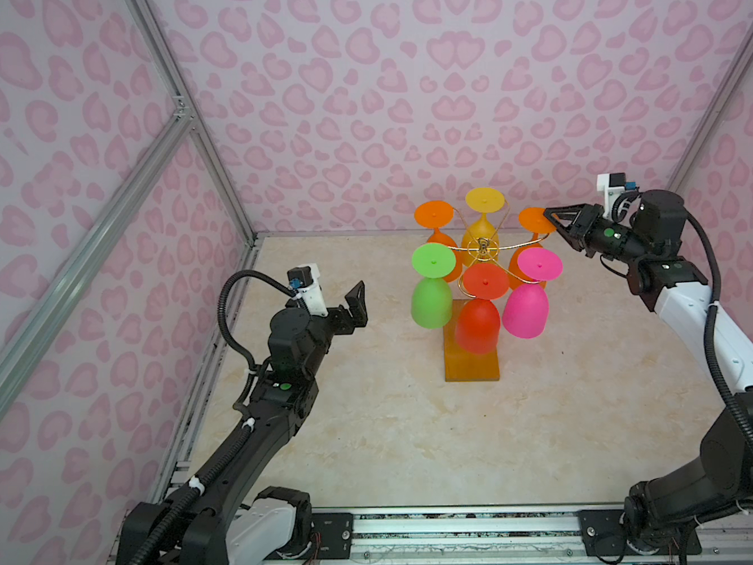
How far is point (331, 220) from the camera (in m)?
1.23
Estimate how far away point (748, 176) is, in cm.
91.0
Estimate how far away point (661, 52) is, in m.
0.89
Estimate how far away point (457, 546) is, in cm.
73.9
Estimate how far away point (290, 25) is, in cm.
84.3
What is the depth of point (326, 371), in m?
0.96
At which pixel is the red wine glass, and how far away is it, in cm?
(479, 318), 74.0 cm
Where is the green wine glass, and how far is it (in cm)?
(432, 292), 77.1 cm
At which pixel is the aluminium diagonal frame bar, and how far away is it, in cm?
(175, 126), 88.8 cm
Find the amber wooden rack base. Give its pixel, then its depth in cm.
(459, 364), 94.1 cm
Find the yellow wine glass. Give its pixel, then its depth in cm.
(480, 244), 75.5 cm
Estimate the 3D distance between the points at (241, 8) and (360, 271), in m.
0.63
